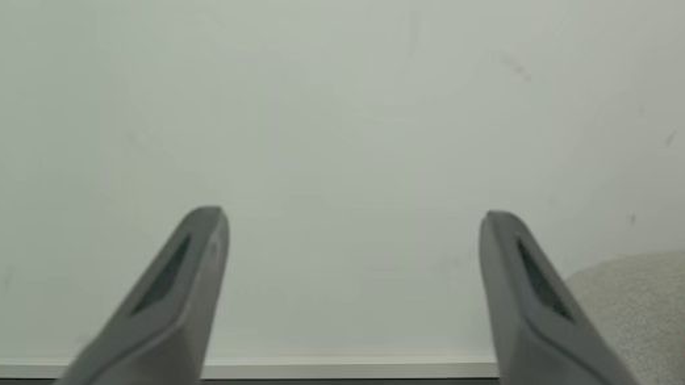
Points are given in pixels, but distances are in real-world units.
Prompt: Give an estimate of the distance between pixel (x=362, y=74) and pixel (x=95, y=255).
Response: Close to 0.401 meters.

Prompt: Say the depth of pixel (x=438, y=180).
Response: About 0.708 meters from the camera.

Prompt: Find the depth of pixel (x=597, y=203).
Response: About 0.696 meters from the camera.

